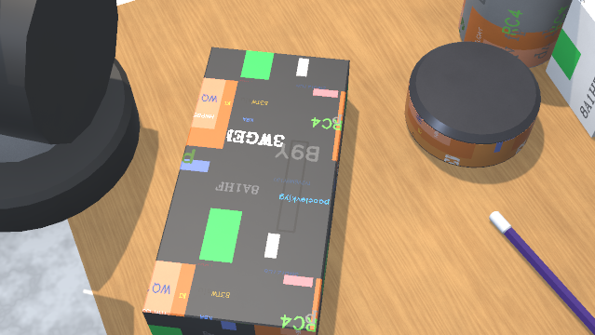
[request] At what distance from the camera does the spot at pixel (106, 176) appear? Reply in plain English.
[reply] The depth is 19.0 inches.
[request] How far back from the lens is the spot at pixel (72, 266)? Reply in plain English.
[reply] Around 18.6 inches.
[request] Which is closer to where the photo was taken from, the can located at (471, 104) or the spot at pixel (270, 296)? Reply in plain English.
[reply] The closer one is the spot at pixel (270, 296).
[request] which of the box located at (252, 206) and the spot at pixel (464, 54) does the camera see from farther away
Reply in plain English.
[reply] I'd go with the spot at pixel (464, 54).
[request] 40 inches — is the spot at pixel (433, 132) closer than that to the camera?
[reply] yes
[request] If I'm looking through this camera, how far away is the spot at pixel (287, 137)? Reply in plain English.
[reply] Roughly 18.6 inches.
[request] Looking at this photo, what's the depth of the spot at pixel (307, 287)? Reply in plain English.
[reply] It's roughly 16.4 inches from the lens.
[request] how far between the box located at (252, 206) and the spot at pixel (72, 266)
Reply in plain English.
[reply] My estimate is 4.6 inches.
